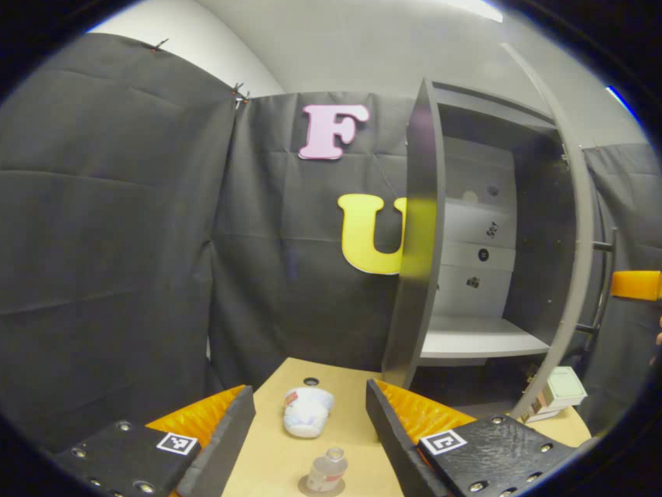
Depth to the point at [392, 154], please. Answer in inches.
About 35.7 in.
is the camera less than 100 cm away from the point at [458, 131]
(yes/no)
Yes.
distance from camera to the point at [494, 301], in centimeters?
About 66.6 cm.
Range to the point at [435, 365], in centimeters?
About 68.6 cm.
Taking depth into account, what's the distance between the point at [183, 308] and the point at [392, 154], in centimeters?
About 105.7 cm.
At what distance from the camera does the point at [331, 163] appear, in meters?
About 0.937 m.
